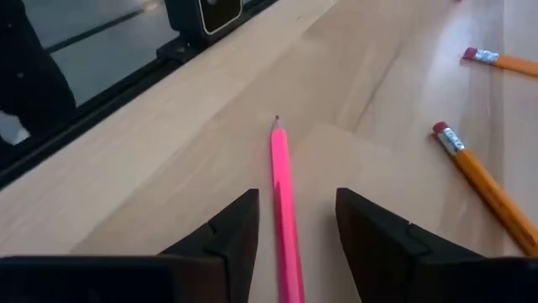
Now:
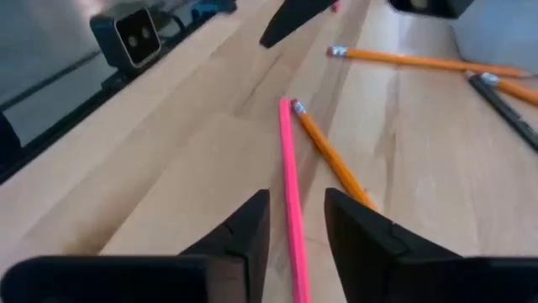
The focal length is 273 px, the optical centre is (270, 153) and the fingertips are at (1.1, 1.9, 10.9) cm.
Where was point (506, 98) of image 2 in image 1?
out of view
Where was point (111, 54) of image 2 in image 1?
[178, 12]
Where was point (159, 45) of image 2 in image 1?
[240, 9]
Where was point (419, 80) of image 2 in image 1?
out of view
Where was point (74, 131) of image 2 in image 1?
[124, 112]
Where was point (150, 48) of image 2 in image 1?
[226, 10]
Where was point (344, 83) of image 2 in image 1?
[503, 108]
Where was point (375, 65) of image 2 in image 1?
[534, 82]
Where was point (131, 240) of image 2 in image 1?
out of view
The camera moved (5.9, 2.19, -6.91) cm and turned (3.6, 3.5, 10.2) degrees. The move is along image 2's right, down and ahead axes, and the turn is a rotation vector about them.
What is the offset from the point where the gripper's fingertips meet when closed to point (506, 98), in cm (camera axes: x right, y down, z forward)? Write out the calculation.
Same point in image 1: out of view, so can't triangulate
Depth by eye ≈ 23.0 cm
Right of the camera ≈ 20.2 cm
Down from the camera ≈ -4.7 cm
Offset = (right, down, depth) - fingertips = (20.2, -4.7, 23.0) - (1.1, 1.9, 10.9) = (19.1, -6.6, 12.1) cm
Between the fingers? no
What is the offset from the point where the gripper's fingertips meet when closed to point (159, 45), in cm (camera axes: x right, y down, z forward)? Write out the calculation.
Same point in image 1: (240, 9)
Lens distortion: small
With the camera's turn undone = (240, 9) rotated by (-3.6, -3.5, -10.2) degrees = (201, 38)
Parallax in x = 201 - 159 = 42 px
Pixels from centre = 201 - 270 = -69 px
Depth = (focal length × move right - pixels from centre × move ahead) / parallax = (273 × 5.9 - (-69) × (-6.91)) / 42 = (1610.7 - 476.79) / 42 = 1133.91 / 42 = 27.0 cm
Right of the camera = (x - centre x) × depth / focal length = (159 - 270) × 27.0 / 273 = -11.0 cm
Down from the camera = (y - centre y) × depth / focal length = (45 - 153) × 27.0 / 273 = -10.7 cm
Offset = (right, down, depth) - fingertips = (-11.0, -10.7, 27.0) - (1.1, 1.9, 10.9) = (-12.1, -12.6, 16.1) cm
Between the fingers? no
